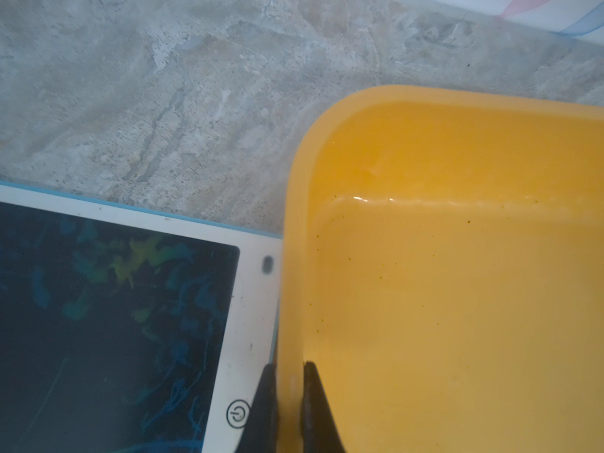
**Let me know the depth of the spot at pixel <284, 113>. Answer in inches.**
I'd say 7.0 in.

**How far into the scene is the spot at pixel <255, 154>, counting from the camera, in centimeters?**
Close to 16.8 cm.

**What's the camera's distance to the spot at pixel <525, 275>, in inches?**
6.5 in or so.

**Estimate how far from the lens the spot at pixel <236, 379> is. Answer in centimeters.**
Somewhere near 13.5 cm.

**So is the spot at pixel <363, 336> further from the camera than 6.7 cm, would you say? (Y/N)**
Y.

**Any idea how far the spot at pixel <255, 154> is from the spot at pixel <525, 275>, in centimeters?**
Roughly 18.6 cm.

